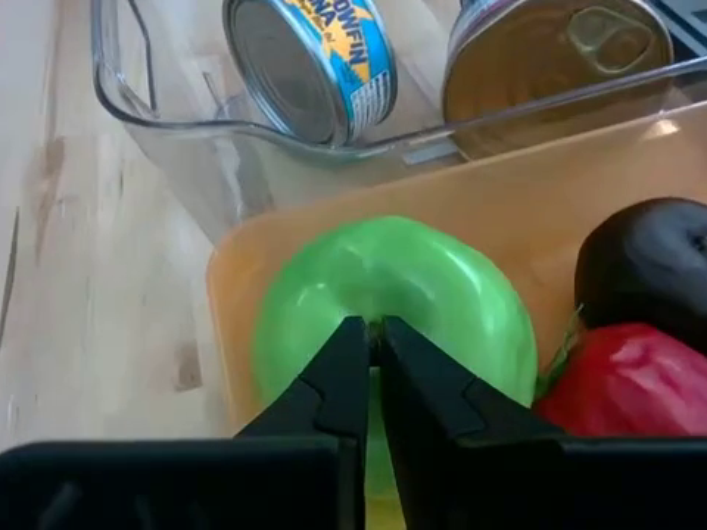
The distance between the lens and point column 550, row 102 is 19 cm.
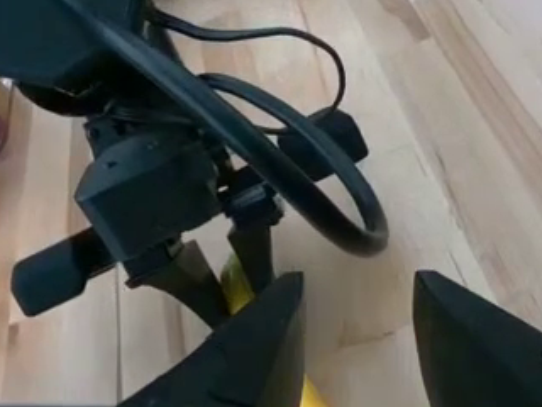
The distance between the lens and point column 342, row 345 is 30 cm.
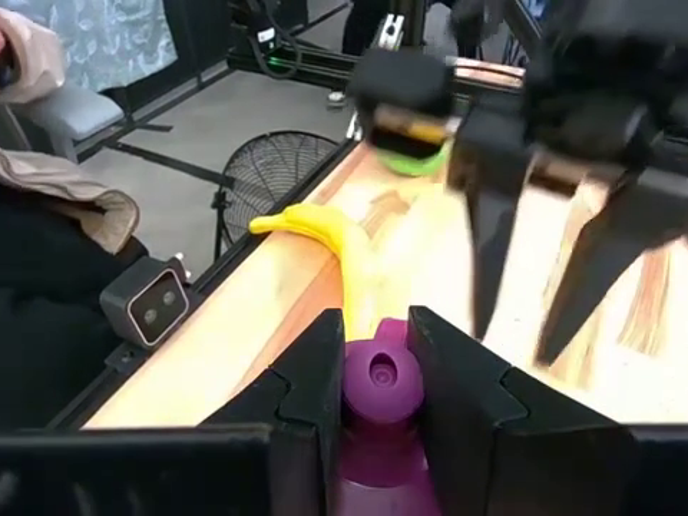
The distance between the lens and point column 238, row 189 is 125 cm.
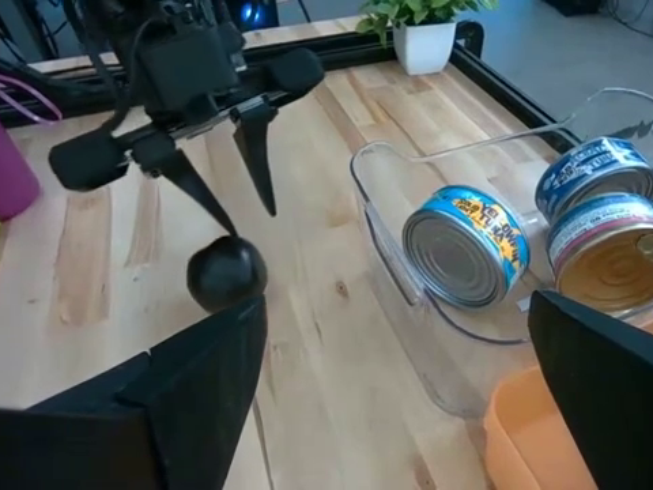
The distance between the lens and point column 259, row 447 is 27 cm.
